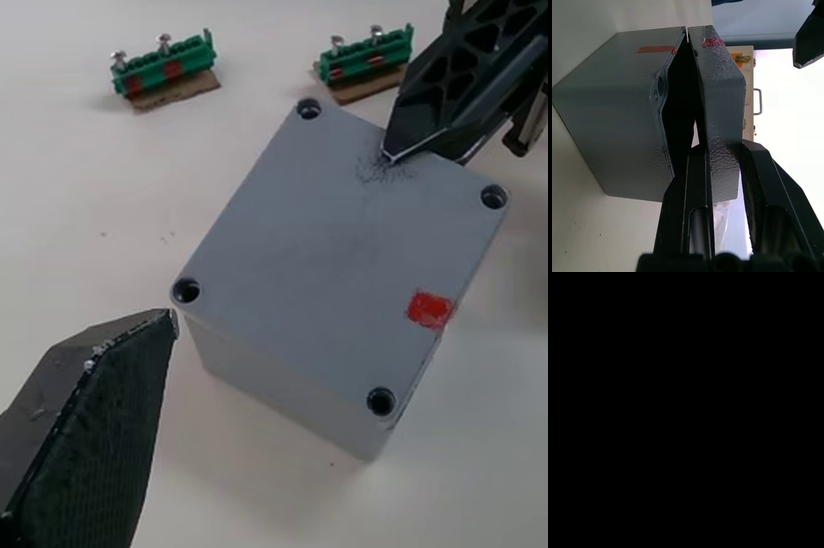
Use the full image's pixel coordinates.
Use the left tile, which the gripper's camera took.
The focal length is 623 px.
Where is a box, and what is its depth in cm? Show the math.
Pixel: (331, 317)
Edges: (224, 208), (444, 330)
Span in the image = sqrt((444 - 224)^2 + (330 - 208)^2) = 252 px
Actual span ≈ 7.1 cm
Distance from the camera = focal length * actual span / span in the image = 623 * 7.1 / 252 = 17.6 cm
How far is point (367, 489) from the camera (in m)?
0.20
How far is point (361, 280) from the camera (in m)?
0.17
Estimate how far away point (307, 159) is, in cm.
18.5
